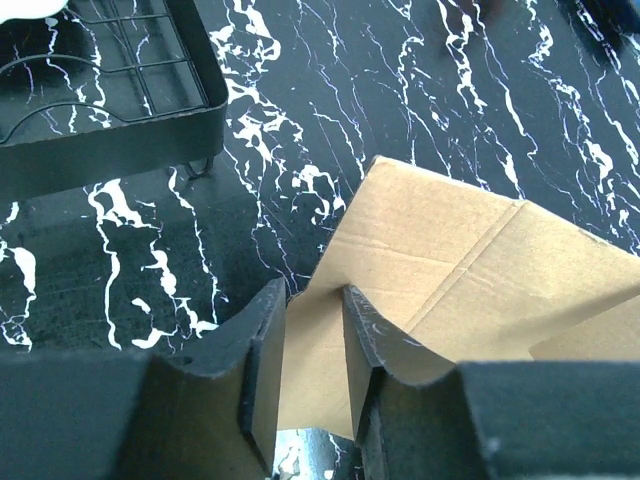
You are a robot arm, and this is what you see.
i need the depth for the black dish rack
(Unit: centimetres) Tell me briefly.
Relative to the camera, the black dish rack sits at a depth of 25.2 cm.
